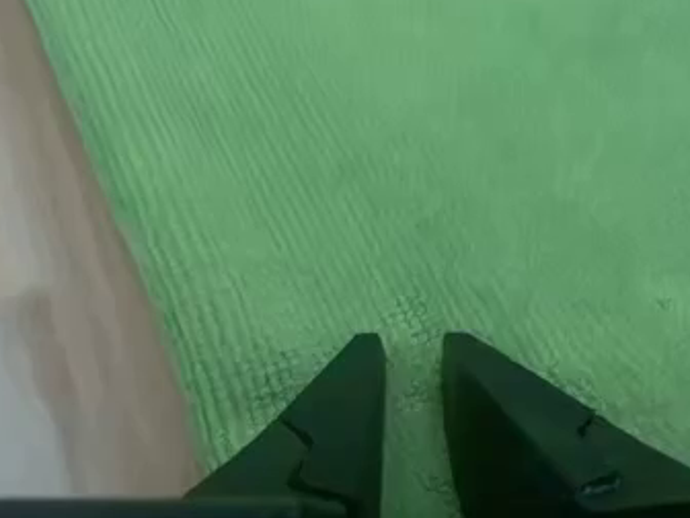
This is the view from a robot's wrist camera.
[request] How big is the gap between the gripper tips and the green cloth seen at (475, 103)? Answer in centimeters. Return JSON.
[reply] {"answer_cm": 5.6}
